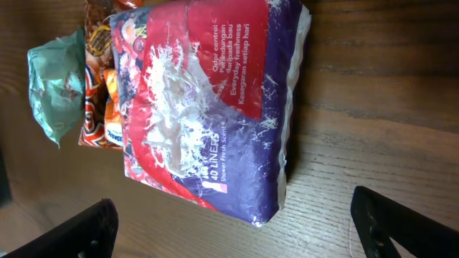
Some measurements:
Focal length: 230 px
<question>My fingers need to get to the teal packet. Left or right, up or down, forward or back, by how much each? Roughly is fine.</question>
<answer>16 cm left, 4 cm up and 15 cm forward</answer>
